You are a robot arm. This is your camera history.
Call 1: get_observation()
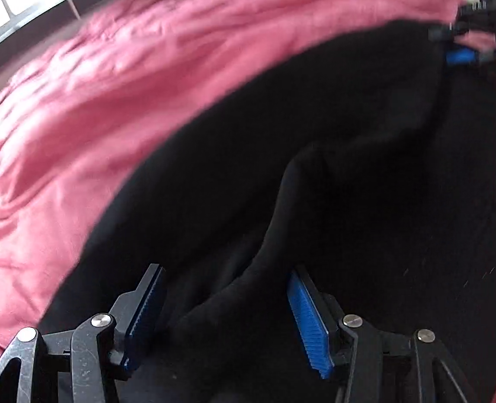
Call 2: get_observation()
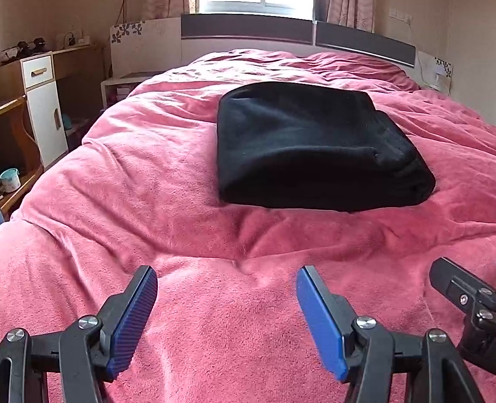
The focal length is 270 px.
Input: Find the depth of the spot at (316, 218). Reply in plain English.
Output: The spot at (316, 218) sits about 29.0cm away.
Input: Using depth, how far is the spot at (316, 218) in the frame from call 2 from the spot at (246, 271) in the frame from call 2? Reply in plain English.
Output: Approximately 11.0cm.
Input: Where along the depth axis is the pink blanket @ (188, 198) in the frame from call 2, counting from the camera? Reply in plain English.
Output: It's 28.7cm away.
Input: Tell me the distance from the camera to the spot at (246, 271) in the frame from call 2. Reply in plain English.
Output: Around 22.4cm.
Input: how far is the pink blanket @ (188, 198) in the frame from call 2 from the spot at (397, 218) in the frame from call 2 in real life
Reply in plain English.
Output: Somewhere around 25.7cm.
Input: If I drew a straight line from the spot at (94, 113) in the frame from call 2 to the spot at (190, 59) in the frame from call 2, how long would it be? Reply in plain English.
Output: Around 89.2cm.
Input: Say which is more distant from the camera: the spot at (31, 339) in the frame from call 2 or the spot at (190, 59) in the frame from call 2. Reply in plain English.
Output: The spot at (190, 59) in the frame from call 2 is further.
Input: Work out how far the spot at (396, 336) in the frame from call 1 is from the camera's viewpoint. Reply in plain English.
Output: Somewhere near 7.1cm.
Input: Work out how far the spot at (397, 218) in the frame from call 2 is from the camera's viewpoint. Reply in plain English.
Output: 29.7cm.
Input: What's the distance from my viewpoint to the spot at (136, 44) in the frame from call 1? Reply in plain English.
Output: I'd say 51.1cm.
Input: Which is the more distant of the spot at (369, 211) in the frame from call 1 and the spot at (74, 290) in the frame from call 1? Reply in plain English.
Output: That's the spot at (369, 211) in the frame from call 1.
